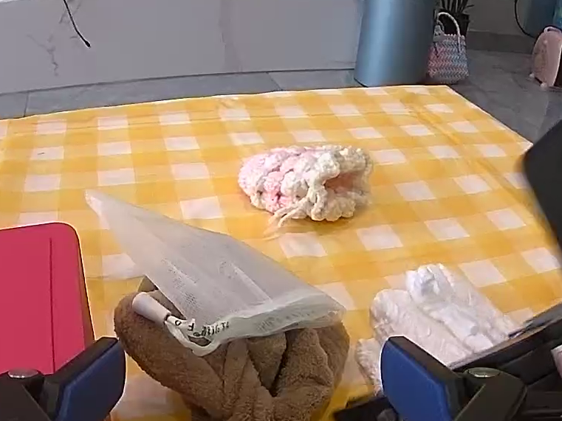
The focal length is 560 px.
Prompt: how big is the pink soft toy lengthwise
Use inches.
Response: 3.9 in.

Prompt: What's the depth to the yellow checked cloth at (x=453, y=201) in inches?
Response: 18.1 in.

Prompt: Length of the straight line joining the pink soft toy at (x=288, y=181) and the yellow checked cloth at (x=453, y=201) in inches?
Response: 6.3 in.

